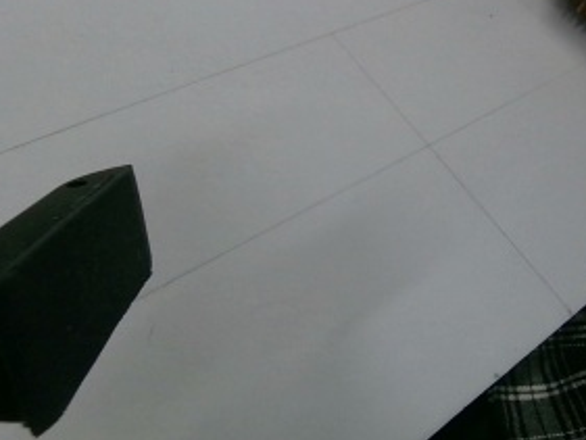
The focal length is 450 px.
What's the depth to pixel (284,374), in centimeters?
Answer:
About 17.6 centimeters from the camera.
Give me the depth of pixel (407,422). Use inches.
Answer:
It's roughly 6.7 inches from the lens.
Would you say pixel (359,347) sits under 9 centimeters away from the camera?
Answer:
no
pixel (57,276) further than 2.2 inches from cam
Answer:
yes
